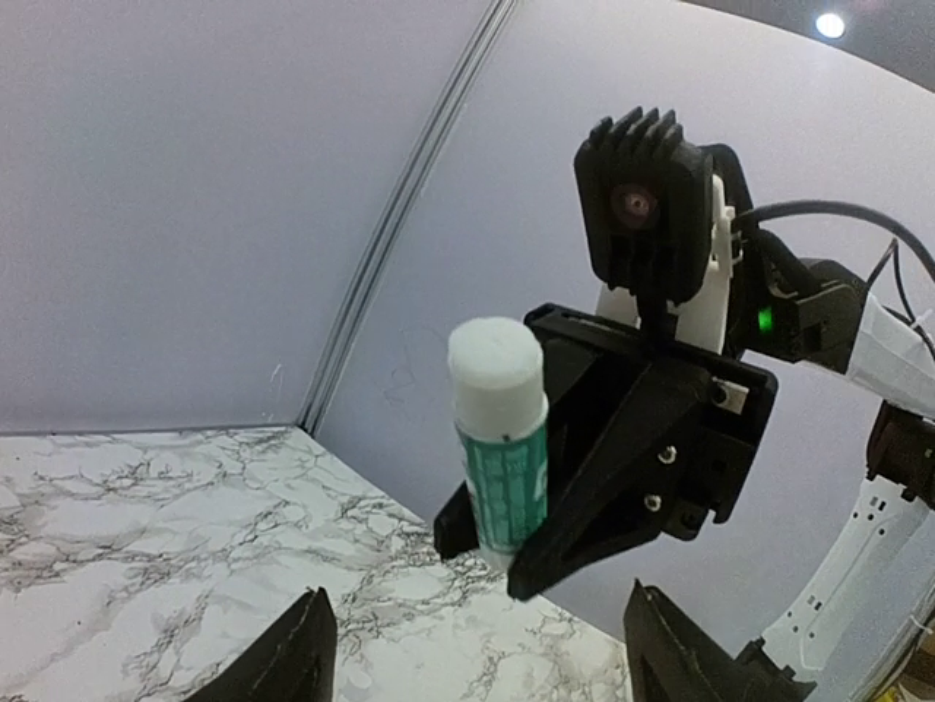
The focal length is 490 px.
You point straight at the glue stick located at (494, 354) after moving 0.002 m to the right and 0.051 m up.
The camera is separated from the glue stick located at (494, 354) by 0.090 m.
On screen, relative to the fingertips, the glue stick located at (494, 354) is higher.
